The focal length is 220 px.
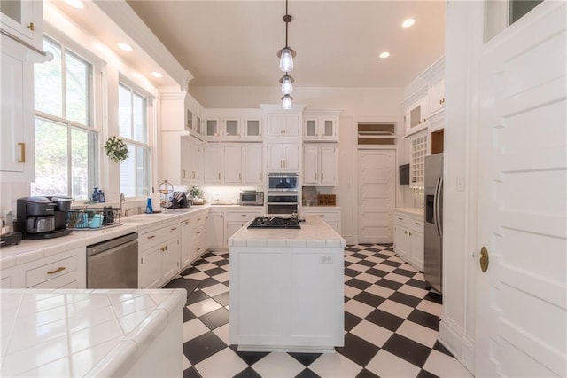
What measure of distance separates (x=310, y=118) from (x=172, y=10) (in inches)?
112

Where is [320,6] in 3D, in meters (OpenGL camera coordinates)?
(0.44, 2.18, -2.68)

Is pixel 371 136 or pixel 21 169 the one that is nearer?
pixel 21 169

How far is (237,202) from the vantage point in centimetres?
501

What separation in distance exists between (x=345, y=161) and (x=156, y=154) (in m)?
3.79

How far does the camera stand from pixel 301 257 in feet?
5.70

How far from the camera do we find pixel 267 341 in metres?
1.75

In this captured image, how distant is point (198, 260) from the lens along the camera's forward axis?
3.94 meters

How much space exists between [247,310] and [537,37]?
2.36 metres

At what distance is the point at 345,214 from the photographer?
200 inches

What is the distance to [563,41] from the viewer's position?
997 mm

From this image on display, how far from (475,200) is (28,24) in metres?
3.16

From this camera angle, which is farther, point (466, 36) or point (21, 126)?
point (466, 36)

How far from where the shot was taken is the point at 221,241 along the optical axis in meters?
4.41

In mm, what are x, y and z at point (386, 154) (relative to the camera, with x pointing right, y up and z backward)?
(2330, 770, -5055)

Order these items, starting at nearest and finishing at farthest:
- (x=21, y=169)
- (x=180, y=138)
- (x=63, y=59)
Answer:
(x=21, y=169) → (x=63, y=59) → (x=180, y=138)

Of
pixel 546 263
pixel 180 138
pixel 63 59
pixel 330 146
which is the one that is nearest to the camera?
pixel 546 263

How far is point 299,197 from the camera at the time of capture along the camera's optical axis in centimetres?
446

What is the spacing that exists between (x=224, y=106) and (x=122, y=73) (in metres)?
2.25

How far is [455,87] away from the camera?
179cm

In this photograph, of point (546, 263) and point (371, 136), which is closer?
point (546, 263)

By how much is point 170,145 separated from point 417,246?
4373 mm

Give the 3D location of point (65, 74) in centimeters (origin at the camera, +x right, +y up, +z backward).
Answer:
(-217, 114, -222)
